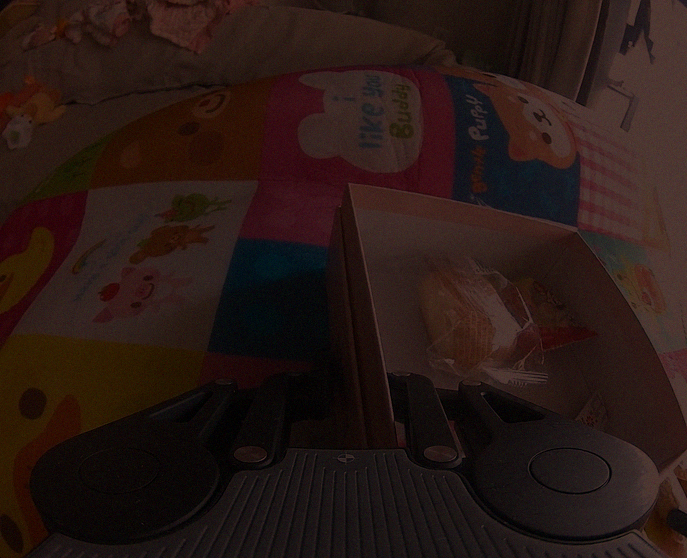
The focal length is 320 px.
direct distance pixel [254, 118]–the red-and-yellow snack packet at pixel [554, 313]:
318 mm
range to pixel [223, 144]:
275 mm
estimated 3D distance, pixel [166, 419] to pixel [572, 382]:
235 mm
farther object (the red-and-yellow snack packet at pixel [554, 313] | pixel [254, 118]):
pixel [254, 118]
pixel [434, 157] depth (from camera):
308 mm
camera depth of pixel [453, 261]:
192 mm
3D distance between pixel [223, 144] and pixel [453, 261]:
238 mm
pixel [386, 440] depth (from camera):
79 mm
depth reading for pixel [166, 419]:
69 mm
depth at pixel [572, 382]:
178 mm
